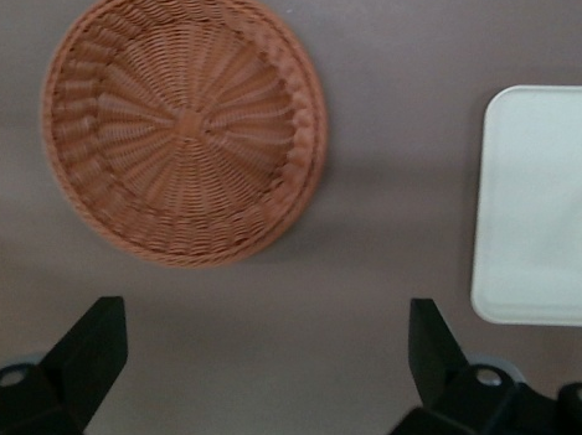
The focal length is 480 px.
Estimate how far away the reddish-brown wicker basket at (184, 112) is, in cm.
49.2
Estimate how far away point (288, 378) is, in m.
0.581
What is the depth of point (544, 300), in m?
0.541
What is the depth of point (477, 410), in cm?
9.3
